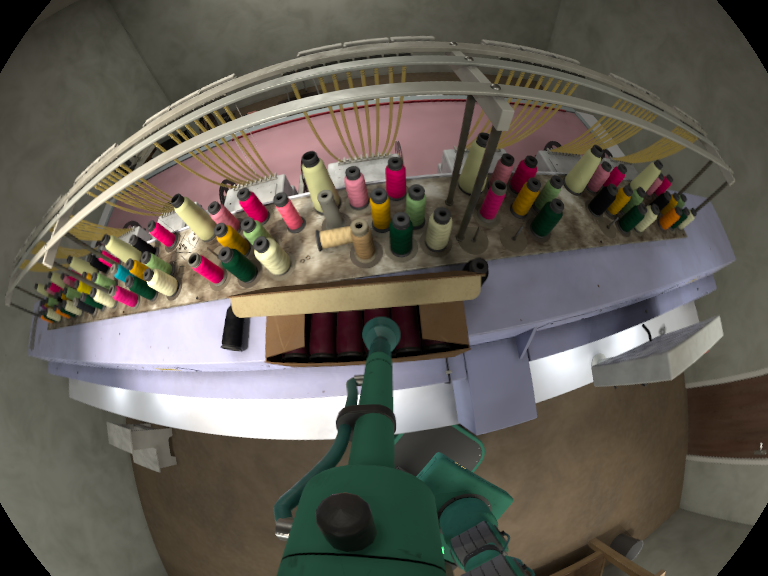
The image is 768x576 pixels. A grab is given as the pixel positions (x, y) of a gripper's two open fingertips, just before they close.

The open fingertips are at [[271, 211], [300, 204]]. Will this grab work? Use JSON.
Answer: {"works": true}

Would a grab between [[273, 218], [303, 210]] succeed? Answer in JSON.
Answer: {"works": false, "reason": "slips"}

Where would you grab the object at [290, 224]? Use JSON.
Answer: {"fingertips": [[269, 210], [302, 203]]}

